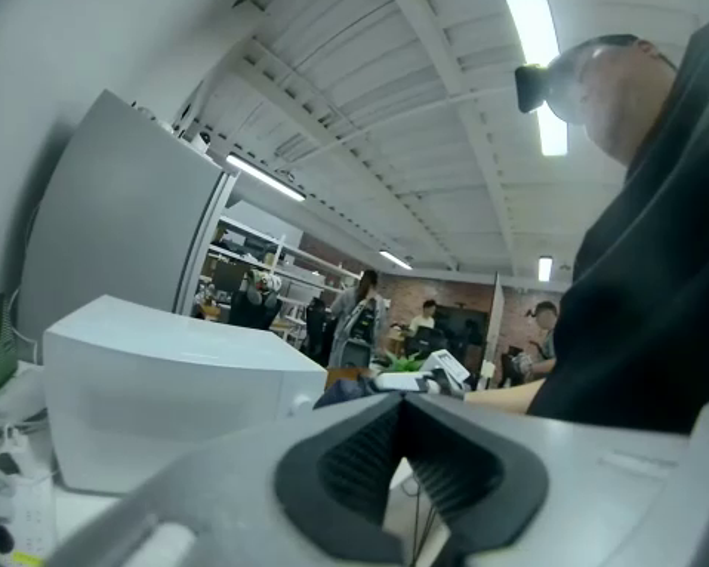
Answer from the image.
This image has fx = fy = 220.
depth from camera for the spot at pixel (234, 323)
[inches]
81 in
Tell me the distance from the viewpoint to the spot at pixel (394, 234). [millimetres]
4243 mm
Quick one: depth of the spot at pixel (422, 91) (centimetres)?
142 cm
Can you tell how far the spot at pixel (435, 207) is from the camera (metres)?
3.03 m
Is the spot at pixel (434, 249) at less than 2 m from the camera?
Nope
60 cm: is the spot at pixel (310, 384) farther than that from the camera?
Nope
